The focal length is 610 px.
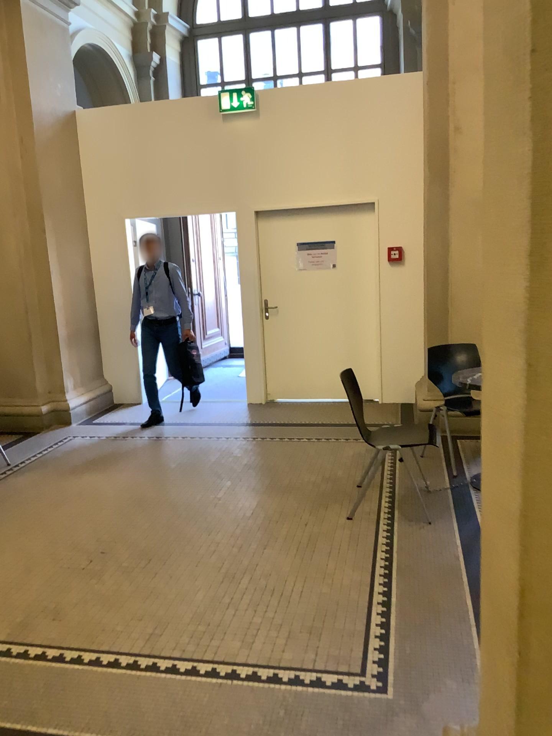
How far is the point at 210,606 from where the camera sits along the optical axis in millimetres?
2736

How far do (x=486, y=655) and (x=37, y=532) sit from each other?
296cm

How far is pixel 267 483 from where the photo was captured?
418 cm

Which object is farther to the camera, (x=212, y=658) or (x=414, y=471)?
(x=414, y=471)

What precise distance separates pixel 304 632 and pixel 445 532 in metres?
1.15

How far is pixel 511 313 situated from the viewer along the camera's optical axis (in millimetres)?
984

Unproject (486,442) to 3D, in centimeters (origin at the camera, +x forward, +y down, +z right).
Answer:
(121, 16, 42)

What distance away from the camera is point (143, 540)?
11.2 ft

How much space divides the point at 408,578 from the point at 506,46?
2444 millimetres

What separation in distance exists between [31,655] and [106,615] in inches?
13.6

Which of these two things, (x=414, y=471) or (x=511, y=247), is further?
(x=414, y=471)

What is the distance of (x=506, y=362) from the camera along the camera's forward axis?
41.8 inches

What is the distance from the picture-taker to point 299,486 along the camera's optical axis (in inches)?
161

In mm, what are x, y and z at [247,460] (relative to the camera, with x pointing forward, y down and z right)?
(4656, 760, -209)

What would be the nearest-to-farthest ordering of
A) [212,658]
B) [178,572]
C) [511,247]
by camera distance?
[511,247]
[212,658]
[178,572]

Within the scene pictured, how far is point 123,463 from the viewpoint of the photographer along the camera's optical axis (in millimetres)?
4684

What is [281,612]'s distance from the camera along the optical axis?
2.66 m

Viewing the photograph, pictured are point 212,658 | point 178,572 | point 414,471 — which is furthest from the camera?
point 414,471

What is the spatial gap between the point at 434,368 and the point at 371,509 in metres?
1.01

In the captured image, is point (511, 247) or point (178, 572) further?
point (178, 572)

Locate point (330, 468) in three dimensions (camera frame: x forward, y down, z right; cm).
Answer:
(440, 78, 40)

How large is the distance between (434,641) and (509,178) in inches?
78.6

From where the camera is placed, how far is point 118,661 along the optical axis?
2.39 m
